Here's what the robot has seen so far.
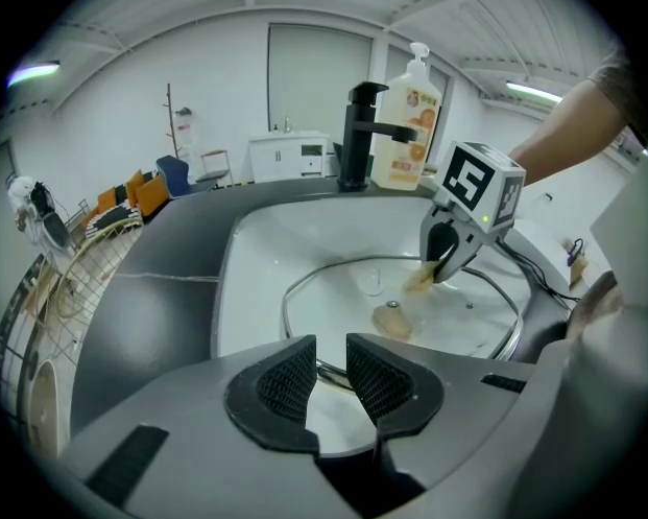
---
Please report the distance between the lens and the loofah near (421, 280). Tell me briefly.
Roughly 201 mm.
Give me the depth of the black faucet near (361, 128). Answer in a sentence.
The depth is 210 mm.
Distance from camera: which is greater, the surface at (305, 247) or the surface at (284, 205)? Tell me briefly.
Farther: the surface at (305, 247)
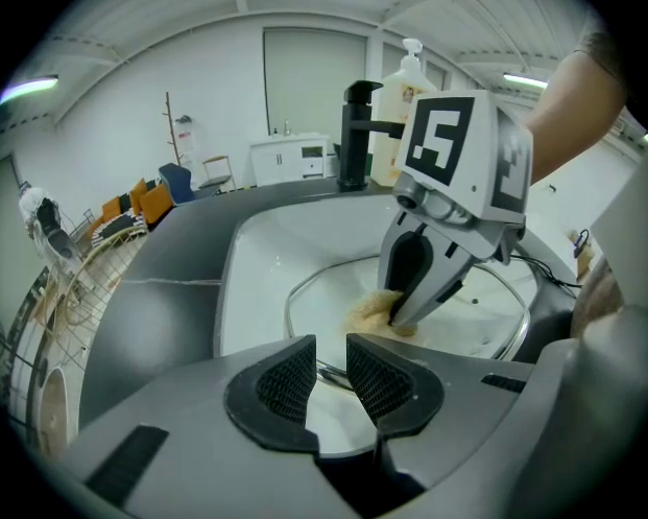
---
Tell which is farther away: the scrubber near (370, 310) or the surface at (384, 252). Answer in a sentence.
The surface at (384, 252) is farther.
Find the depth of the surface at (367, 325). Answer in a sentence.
The surface at (367, 325) sits about 133 mm away.
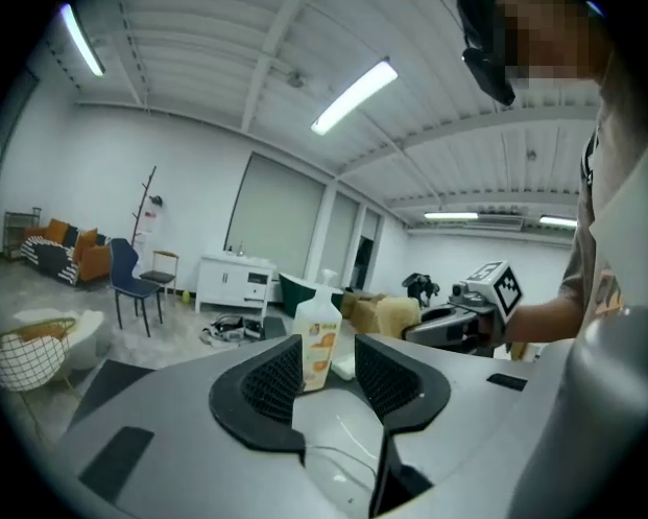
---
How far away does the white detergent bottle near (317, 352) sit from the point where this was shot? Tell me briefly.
Roughly 339 mm.
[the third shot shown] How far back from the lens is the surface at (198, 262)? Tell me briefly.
Looks like 2155 mm.
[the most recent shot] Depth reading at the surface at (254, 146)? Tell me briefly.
About 2375 mm.
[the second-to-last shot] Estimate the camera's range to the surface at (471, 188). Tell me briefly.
About 59 mm.
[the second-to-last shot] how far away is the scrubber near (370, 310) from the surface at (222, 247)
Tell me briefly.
About 175 mm apart.
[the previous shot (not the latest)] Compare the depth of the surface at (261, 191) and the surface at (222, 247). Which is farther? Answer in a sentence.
The surface at (261, 191) is deeper.
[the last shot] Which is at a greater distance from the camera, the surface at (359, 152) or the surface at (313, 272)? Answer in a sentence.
The surface at (313, 272) is further away.
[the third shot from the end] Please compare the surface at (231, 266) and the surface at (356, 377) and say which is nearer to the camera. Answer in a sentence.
The nearer one is the surface at (356, 377).
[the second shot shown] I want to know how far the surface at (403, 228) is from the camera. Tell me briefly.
Close to 146 mm.
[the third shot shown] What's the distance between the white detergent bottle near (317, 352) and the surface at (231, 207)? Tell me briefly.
roughly 2772 mm
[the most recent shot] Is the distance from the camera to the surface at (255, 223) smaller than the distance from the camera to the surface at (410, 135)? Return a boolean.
false
